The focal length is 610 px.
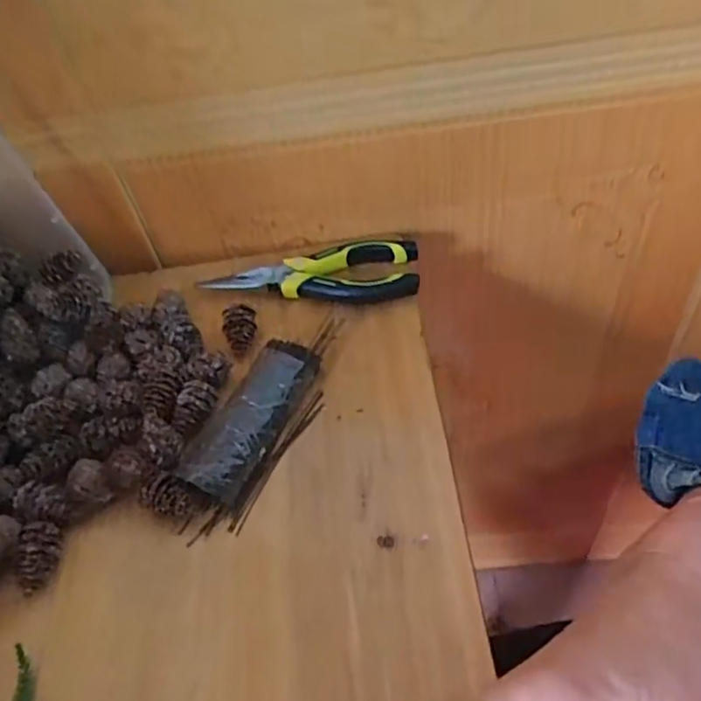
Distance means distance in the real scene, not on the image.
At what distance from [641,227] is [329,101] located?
0.265m

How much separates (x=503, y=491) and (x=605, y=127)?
544 mm

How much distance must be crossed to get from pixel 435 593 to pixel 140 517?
0.166m

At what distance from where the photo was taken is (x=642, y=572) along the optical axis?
22.5 cm

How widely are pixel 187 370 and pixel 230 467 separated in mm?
83

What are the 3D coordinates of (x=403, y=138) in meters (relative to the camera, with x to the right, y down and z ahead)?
(0.036, -0.146, 0.418)

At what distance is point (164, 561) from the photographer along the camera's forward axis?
31.9cm

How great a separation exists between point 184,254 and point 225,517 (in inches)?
9.25

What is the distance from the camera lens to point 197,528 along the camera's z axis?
331mm

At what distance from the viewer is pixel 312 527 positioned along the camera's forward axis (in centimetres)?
32.1

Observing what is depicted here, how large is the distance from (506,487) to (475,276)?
0.407 meters

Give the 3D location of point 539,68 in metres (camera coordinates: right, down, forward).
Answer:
(0.118, -0.176, 0.379)

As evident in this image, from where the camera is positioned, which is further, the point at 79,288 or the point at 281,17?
the point at 79,288

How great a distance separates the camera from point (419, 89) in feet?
1.278

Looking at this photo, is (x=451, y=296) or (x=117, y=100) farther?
(x=451, y=296)

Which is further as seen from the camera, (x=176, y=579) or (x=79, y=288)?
(x=79, y=288)

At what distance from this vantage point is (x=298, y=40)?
36.4 cm

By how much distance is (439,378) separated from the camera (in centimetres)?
63.8

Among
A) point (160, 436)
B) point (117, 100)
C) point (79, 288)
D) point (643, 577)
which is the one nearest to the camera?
point (643, 577)

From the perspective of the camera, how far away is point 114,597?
30.7cm

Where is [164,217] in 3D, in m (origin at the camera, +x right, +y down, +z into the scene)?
(-0.140, -0.101, 0.458)

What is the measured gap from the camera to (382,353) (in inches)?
15.43

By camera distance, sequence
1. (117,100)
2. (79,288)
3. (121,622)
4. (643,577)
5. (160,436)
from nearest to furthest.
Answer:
(643,577) < (121,622) < (160,436) < (117,100) < (79,288)
